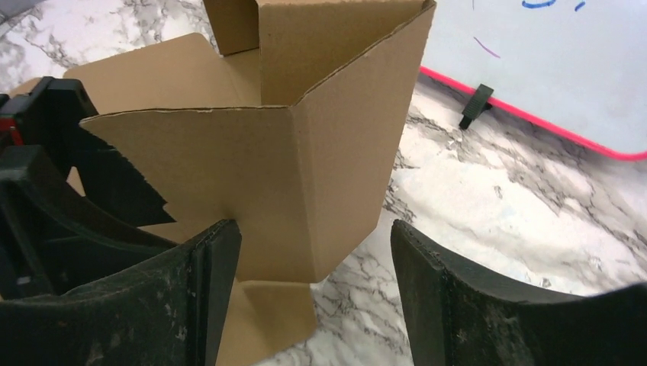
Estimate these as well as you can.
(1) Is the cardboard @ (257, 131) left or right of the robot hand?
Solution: left
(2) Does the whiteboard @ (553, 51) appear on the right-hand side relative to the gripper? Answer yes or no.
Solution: yes
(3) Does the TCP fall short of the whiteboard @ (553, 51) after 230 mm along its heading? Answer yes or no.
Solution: no
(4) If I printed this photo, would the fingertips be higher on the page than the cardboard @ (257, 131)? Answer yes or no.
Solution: no
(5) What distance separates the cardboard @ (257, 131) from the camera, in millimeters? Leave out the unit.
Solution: 100
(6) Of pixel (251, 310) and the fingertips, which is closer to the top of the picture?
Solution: the fingertips
